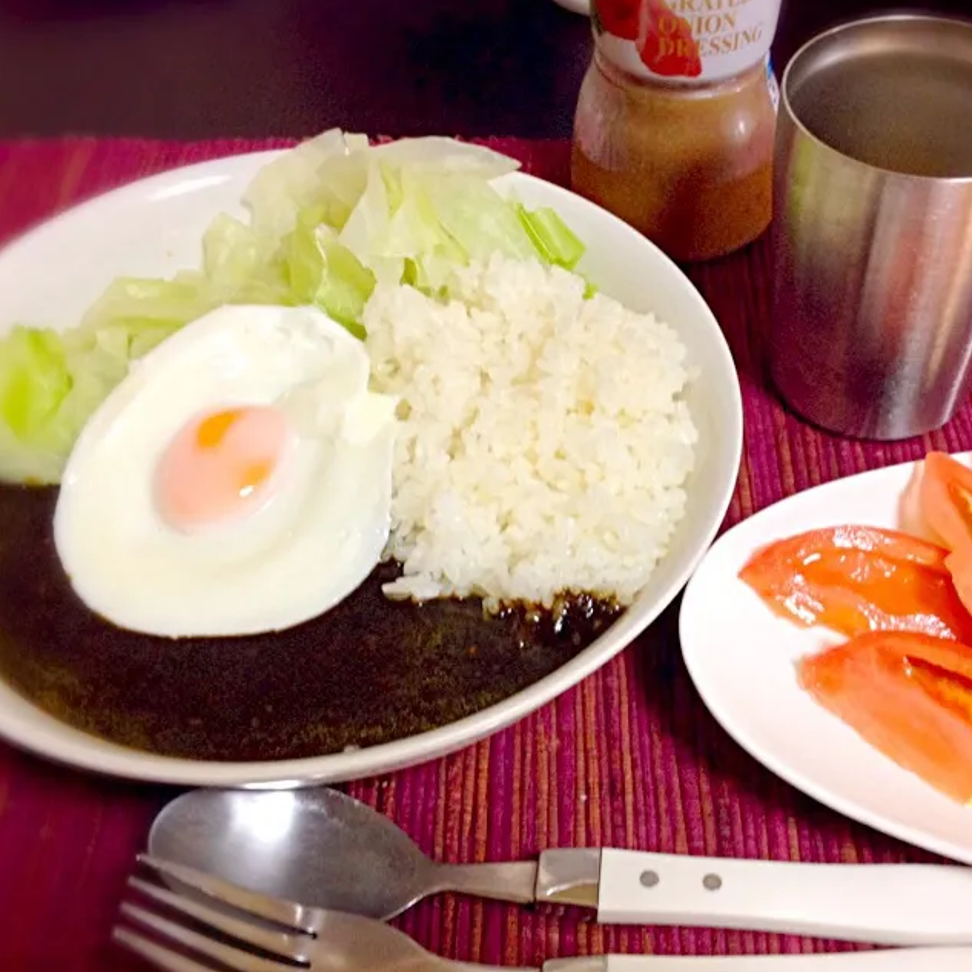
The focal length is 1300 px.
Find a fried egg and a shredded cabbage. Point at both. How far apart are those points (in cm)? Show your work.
Fried egg: at (231, 479), depth ≈ 31.9 cm
Shredded cabbage: at (257, 260), depth ≈ 35.9 cm
Gap in the image plane ≈ 6.2 cm
Depth gap = 35.9 − 31.9 = 4.0 cm
Distance = √(gap in the image plane² + depth gap²) = √(6.2² + 4.0²) = 7.4 cm
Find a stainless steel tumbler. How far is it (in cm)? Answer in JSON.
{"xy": [906, 212], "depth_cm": 28.3}
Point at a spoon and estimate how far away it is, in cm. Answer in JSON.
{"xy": [602, 880], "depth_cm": 25.4}
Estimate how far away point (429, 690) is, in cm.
28.8
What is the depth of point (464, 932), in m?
0.256
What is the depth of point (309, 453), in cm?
32.7
